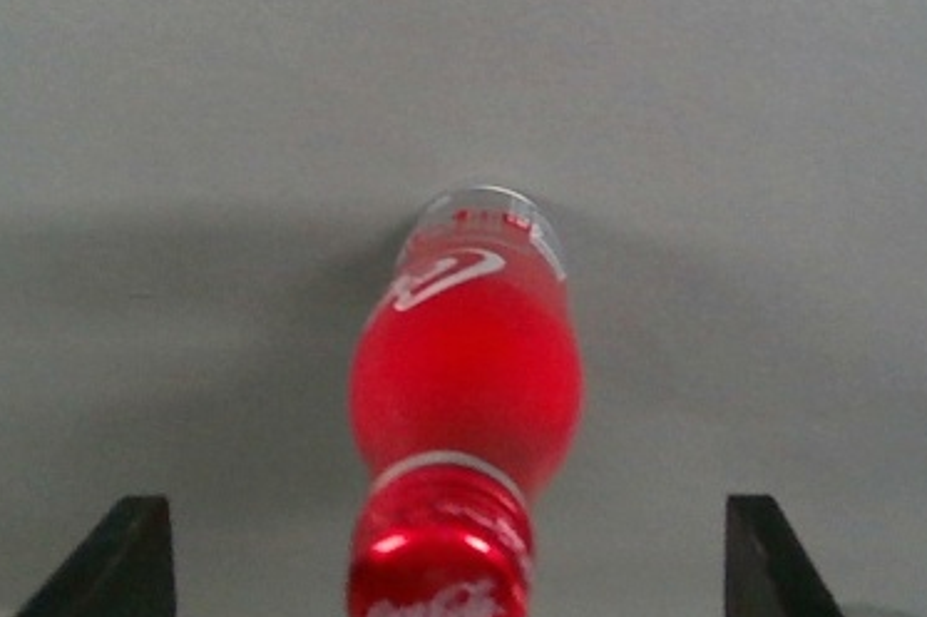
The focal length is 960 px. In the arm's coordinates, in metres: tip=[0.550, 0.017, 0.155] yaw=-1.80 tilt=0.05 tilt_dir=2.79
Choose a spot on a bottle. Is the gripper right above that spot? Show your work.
Bottle: pixel (468, 359)
Where the gripper would land: (438, 514)
Error right in the picture ≈ 0.004 m
Error up in the picture ≈ 0.016 m
Picture right, in the arm's axes = (cos(yaw), sin(yaw)) = (cos(-1.80), sin(-1.80)) = (-0.227, -0.974)
Picture up, in the arm's axes = (-sin(yaw), cos(yaw)) = (0.974, -0.227)
Move = error right * picture right + error up * picture up = 0.004 * (-0.227, -0.974) + 0.016 * (0.974, -0.227) = (0.015, -0.008) m
Goal = tip + move = (0.550, 0.017) + (0.015, -0.008) = (0.565, 0.009) m
Distance to move = sqrt(0.015^2 + (-0.008)^2) = 0.017 m
Lined up (within 0.02 m)? 0.017 < 0.02, so yes
